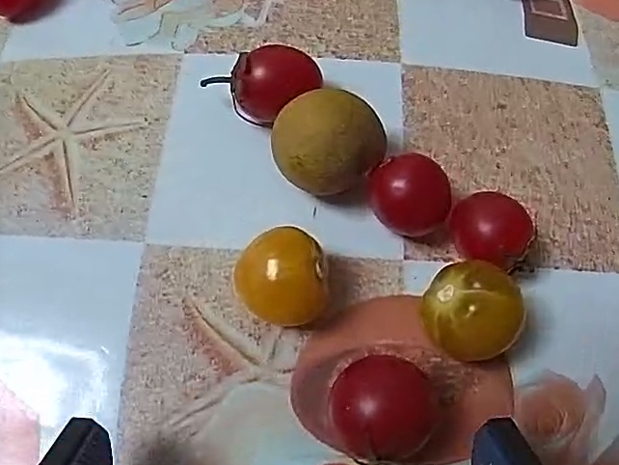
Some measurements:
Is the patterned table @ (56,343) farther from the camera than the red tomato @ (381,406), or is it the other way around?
the patterned table
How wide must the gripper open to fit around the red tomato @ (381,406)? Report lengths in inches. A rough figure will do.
1 in
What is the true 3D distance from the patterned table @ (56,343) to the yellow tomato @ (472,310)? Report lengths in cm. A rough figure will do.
10 cm
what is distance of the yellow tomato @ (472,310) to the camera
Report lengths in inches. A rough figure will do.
5 in
